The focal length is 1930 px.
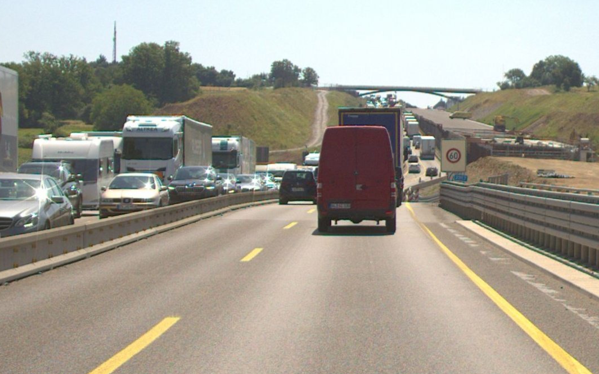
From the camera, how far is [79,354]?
53.3ft

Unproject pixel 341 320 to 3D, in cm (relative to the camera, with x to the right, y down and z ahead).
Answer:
(43, 137, 1996)

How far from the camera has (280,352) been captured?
1645cm

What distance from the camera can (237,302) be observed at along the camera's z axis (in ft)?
73.5

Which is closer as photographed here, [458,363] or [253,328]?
[458,363]

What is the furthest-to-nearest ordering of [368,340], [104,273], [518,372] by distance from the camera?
[104,273]
[368,340]
[518,372]

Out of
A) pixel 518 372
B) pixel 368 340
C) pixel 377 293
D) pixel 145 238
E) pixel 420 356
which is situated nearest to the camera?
pixel 518 372

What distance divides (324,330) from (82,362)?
152 inches

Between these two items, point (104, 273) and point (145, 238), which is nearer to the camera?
point (104, 273)

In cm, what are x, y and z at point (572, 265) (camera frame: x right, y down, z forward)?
(433, 124, 3038)

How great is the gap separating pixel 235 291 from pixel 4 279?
9.58 ft

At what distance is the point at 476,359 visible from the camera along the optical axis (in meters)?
16.0

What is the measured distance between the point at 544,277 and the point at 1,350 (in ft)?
43.6

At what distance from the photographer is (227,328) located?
743 inches

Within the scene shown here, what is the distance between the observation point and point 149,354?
1621 cm

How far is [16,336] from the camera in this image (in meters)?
17.8

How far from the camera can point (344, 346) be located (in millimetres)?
17110

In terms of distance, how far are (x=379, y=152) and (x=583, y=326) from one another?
1064 inches

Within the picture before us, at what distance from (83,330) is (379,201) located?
27961 mm

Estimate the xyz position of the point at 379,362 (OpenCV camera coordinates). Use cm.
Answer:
(66, 142, 1571)

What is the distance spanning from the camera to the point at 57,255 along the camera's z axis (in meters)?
28.5

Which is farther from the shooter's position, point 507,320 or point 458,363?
point 507,320

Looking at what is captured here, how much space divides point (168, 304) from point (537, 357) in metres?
7.11
